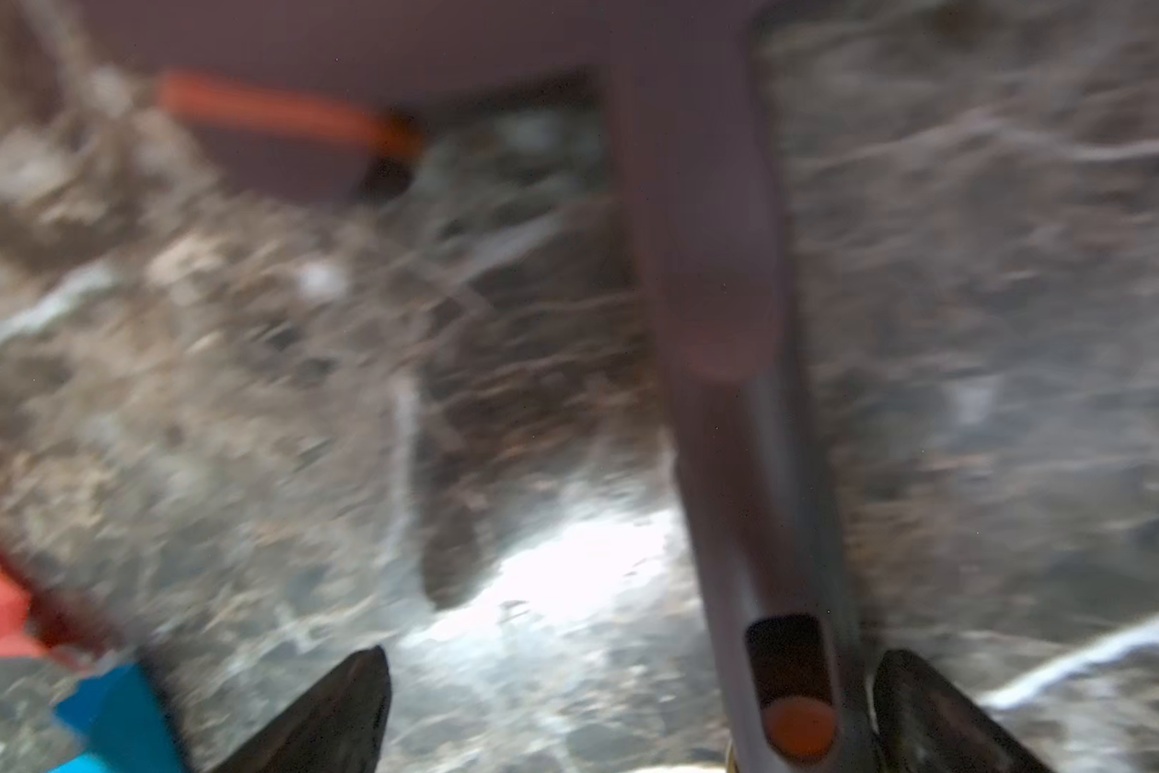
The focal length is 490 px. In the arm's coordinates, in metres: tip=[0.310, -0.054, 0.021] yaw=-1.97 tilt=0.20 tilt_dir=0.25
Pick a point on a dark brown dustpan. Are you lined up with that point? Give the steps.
Dark brown dustpan: pixel (380, 28)
Where the gripper would land: (627, 642)
Offset right in the picture ≈ -0.036 m
Offset up in the picture ≈ 0.103 m
Picture right, in the arm's axes = (cos(yaw), sin(yaw)) = (cos(-1.97), sin(-1.97)) = (-0.389, -0.921)
Picture up, in the arm's axes = (-sin(yaw), cos(yaw)) = (0.921, -0.389)
Move = offset right × picture right + offset up × picture up = -0.036 × (-0.389, -0.921) + 0.103 × (0.921, -0.389) = (0.109, -0.007) m
New position = tip + move = (0.310, -0.054) + (0.109, -0.007) = (0.419, -0.061) m
Distance to move = √(0.109² + (-0.007)²) = 0.109 m
Lined up (within 0.02 m)? 0.109 ≥ 0.02, so no
